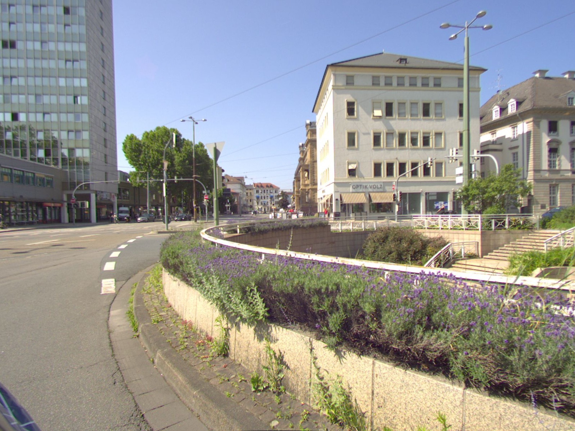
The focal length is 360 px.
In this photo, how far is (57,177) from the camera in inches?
2194

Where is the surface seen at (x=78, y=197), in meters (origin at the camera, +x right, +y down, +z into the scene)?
(-36.92, -3.14, 62.88)

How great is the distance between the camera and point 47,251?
45.7 ft

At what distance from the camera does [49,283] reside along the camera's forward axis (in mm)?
7785

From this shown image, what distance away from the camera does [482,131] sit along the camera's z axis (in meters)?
56.9

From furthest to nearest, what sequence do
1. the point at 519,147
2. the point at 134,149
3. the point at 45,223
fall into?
1. the point at 134,149
2. the point at 45,223
3. the point at 519,147

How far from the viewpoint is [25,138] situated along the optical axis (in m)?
56.3

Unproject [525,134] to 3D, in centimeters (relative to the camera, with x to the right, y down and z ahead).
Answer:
(3193, -1051, 4854)

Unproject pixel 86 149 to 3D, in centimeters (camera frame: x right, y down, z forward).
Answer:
(-3215, -1033, 5687)

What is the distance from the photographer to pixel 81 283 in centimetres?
781

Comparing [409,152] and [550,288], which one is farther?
[409,152]

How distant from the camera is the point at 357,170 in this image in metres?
44.3

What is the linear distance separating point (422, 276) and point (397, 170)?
2921 cm

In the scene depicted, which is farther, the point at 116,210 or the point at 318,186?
the point at 116,210

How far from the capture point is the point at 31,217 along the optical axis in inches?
1937

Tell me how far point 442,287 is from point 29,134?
6390cm

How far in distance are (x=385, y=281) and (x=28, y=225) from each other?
51.1 metres

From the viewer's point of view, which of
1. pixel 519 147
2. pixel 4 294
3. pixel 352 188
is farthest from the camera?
pixel 519 147

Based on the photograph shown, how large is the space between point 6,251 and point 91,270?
7.66m

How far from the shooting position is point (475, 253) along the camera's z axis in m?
20.6

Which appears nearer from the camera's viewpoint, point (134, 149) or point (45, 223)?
point (45, 223)

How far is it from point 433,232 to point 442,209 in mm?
19591

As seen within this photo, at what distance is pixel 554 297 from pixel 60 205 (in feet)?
207
